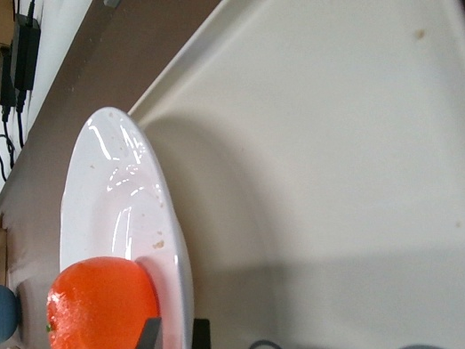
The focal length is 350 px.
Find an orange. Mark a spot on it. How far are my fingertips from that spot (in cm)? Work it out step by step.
Where the fingertips would meet: at (177, 340), depth ≈ 16.4 cm
Orange: at (100, 311), depth ≈ 18.4 cm
Forward = object depth − fingertip depth = 18.4 − 16.4 = 2.0 cm
Right of the fingertips ≈ -4.3 cm
Down from the fingertips ≈ -0.8 cm
Total distance = √(forward² + right² + down²) = √(2.0² + (-4.3)² + (-0.8)²) = 4.8 cm
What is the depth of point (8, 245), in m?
0.821
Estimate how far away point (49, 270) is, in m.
0.497
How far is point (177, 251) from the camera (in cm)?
14.3
